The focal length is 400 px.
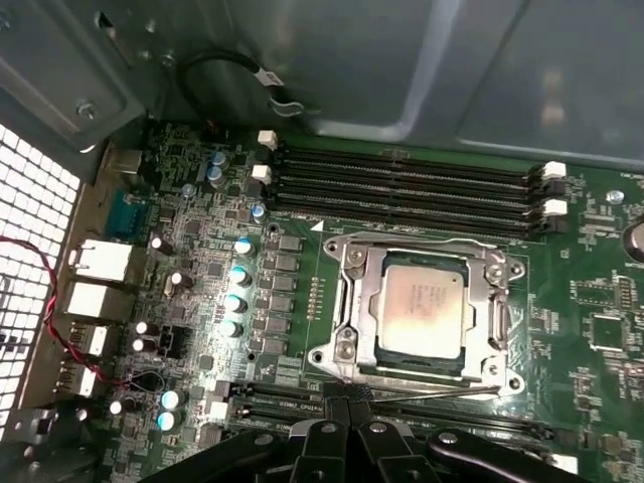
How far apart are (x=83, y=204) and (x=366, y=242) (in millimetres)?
136

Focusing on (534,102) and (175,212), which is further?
(175,212)

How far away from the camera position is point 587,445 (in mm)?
180

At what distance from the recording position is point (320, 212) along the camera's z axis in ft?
0.686

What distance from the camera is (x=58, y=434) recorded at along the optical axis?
0.174 metres

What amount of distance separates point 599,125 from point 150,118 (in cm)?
23.2

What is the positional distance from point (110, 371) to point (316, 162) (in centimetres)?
14.8

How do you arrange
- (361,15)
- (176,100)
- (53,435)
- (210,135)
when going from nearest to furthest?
(361,15) → (53,435) → (176,100) → (210,135)

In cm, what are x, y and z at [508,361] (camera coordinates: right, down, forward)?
(9.0, 5.5, 19.0)

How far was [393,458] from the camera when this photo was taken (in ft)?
0.305

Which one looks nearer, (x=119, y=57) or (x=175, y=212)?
(x=119, y=57)

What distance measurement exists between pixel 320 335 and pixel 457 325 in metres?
0.066

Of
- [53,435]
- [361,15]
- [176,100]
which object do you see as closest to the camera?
[361,15]

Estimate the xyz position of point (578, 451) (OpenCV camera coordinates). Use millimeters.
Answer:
(117, 93, 180)

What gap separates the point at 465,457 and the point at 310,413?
0.096 metres

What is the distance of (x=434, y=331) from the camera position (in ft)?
0.617

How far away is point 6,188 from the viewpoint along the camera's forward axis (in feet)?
0.465

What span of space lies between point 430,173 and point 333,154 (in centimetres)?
5.3

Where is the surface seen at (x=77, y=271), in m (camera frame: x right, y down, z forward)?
(-0.109, 0.011, 0.176)

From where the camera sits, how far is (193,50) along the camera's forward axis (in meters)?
0.173

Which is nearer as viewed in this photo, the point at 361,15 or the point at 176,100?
the point at 361,15

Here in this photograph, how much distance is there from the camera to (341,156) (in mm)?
218

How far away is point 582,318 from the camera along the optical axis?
195 mm
